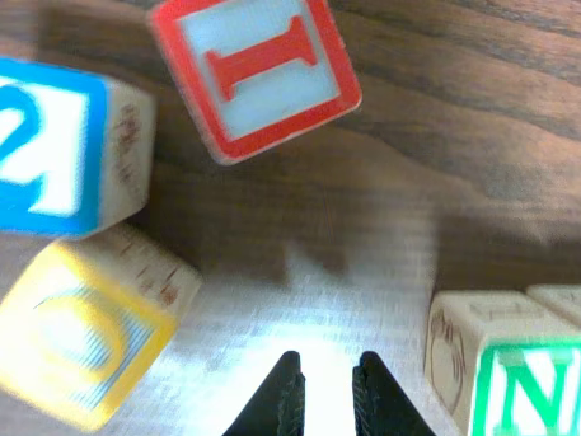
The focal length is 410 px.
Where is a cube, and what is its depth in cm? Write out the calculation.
Location: (70, 342)
Endpoints: (22, 276), (147, 368)
Apparent size = √((147 − 22)² + (368 − 276)²) = 155 px
Real size ≈ 2.9 cm
Distance from the camera = focal length × real size / apparent size = 410 × 2.9 / 155 = 7.7 cm
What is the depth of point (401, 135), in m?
0.112
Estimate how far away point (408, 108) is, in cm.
11.1
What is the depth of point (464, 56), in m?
0.110
